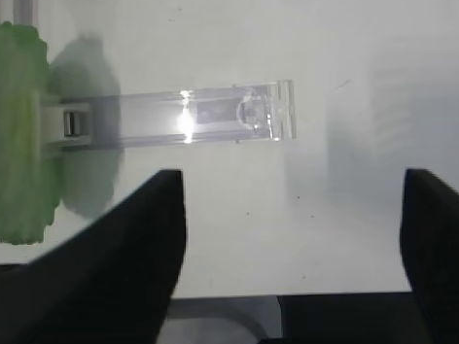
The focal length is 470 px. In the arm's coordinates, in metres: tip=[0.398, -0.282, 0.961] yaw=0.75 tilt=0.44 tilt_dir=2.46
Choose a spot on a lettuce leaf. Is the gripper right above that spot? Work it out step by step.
Lettuce leaf: pixel (15, 128)
Where the gripper would land: (309, 157)
Gap right in the image ≈ -0.151 m
Gap up in the image ≈ 0.017 m
Image right, in the arm's axes = (cos(yaw), sin(yaw)) = (cos(0.75), sin(0.75)) = (0.732, 0.682)
Image up, in the arm's axes = (-sin(yaw), cos(yaw)) = (-0.682, 0.732)
Move = gap right × image right + gap up × image up = -0.151 × (0.732, 0.682) + 0.017 × (-0.682, 0.732) = (-0.122, -0.091) m
Target = tip + move = (0.398, -0.282) + (-0.122, -0.091) = (0.276, -0.373) m
Distance to move = √((-0.122)² + (-0.091)²) = 0.152 m
Lined up (within 0.02 m)? 0.152 ≥ 0.02, so no
